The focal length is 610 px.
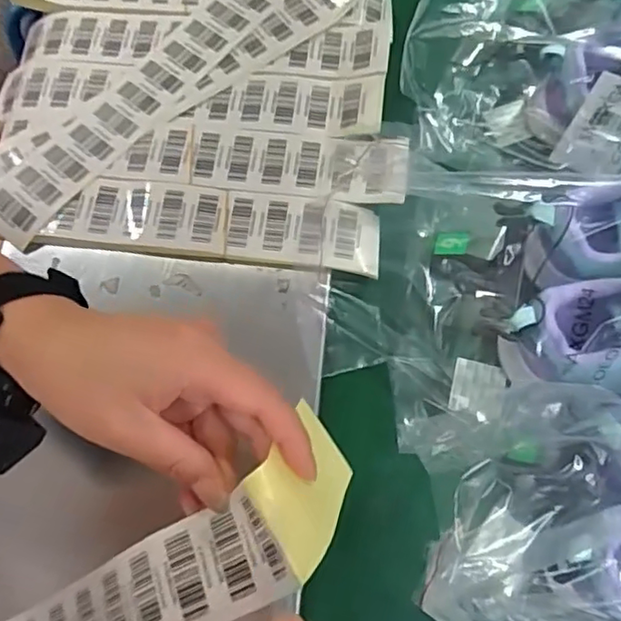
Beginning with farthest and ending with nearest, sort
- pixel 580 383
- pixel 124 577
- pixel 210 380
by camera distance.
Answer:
pixel 580 383 > pixel 124 577 > pixel 210 380

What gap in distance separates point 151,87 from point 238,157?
0.310ft

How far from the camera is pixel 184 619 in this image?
0.917 feet

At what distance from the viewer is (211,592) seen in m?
0.279

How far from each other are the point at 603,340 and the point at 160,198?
310mm

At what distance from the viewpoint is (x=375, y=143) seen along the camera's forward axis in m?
0.449

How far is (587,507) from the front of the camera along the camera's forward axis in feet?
1.142

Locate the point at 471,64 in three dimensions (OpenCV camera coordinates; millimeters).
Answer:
(133, -203, 502)

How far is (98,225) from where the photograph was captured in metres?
0.440

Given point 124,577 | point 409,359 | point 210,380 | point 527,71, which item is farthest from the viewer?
point 527,71

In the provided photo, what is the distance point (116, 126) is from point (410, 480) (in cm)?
33.7

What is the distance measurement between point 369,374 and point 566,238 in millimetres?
155

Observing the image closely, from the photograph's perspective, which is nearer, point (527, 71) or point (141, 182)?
point (141, 182)

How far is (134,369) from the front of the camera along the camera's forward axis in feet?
0.884

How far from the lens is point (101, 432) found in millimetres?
278

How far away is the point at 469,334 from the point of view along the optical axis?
16.43 inches

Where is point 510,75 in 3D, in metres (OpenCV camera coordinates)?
(0.165, -0.193, 0.500)

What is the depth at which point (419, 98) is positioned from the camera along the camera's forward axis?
431 millimetres

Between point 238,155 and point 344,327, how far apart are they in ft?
0.502

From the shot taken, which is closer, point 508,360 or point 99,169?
point 508,360

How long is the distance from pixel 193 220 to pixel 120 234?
2.11 inches

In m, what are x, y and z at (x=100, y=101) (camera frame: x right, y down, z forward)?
(-0.163, -0.162, 0.472)

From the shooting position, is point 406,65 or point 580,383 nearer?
point 580,383
